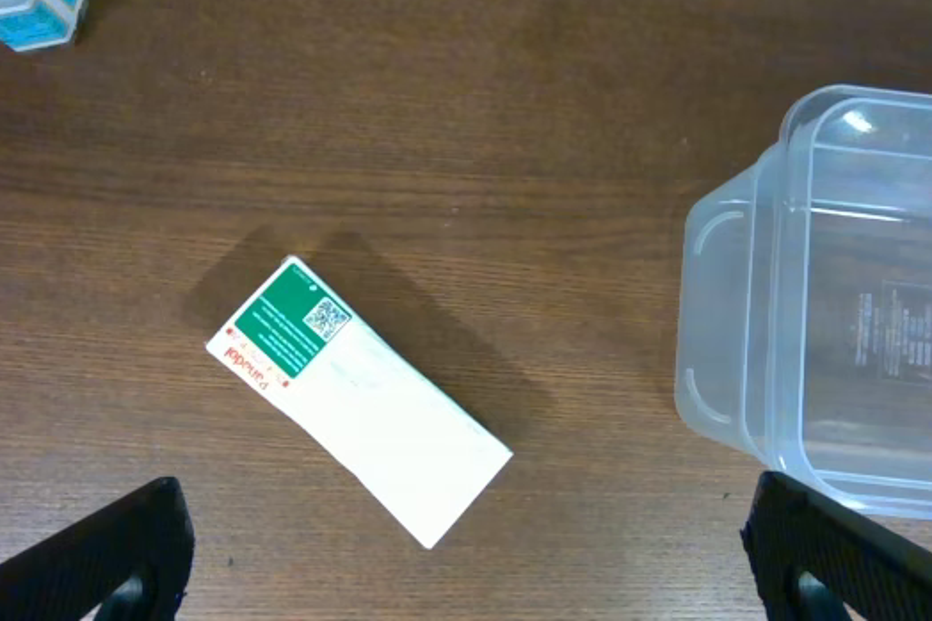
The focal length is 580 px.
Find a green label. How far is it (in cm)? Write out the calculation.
Pixel: (292, 319)
Opposite edges: (263, 350), (322, 288)
Size in pixels = √((322 - 263)² + (350 - 288)²) = 86 px
Actual size ≈ 3.3 cm
Depth = focal length × actual size / size in pixels = 580 × 3.3 / 86 = 22.3 cm
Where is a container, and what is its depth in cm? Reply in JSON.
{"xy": [858, 372], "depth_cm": 27.7}
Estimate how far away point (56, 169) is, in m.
0.26
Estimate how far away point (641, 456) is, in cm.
26.6
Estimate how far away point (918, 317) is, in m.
0.28
